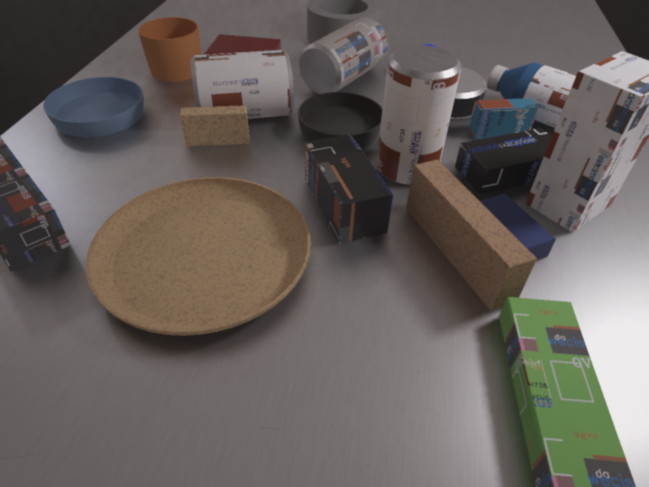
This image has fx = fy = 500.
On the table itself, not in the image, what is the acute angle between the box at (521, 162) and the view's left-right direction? 19 deg.
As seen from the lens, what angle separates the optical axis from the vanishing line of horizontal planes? 44 deg.
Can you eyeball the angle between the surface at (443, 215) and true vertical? 0 deg.
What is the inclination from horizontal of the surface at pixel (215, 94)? 73 deg.
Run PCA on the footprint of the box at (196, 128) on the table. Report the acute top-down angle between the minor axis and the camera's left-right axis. 82 deg.
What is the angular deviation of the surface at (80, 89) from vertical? 12 deg.
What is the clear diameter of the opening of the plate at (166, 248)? 180 mm.
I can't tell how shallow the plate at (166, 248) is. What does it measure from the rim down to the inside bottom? 14 mm.
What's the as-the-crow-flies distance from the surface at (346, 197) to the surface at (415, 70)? 127 mm.
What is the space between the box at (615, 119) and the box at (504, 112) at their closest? 84 mm.
